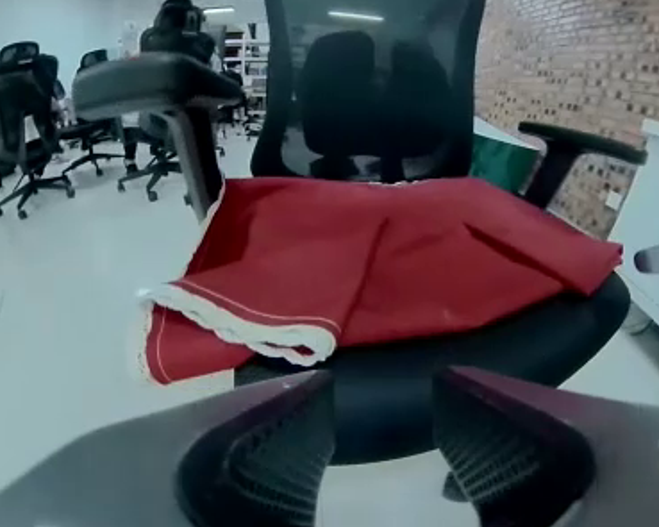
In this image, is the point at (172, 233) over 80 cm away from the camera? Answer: Yes.
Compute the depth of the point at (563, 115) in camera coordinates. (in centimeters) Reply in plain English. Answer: The point at (563, 115) sits 125.4 cm from the camera.
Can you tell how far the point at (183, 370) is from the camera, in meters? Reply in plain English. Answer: Looking through the camera, the point at (183, 370) is about 0.150 m away.
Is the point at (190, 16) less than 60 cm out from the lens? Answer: No.
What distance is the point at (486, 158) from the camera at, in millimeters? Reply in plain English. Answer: The point at (486, 158) has a depth from the camera of 1586 mm.
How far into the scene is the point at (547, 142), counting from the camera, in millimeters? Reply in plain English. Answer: Measured from the camera, the point at (547, 142) is 358 mm away.
